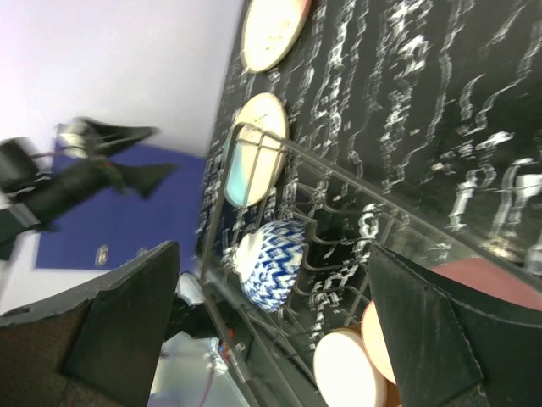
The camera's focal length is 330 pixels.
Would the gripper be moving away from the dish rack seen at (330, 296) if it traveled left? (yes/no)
Yes.

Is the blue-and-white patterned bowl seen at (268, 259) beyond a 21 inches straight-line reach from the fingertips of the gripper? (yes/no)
No.

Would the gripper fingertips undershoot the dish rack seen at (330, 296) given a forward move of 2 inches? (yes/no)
Yes.

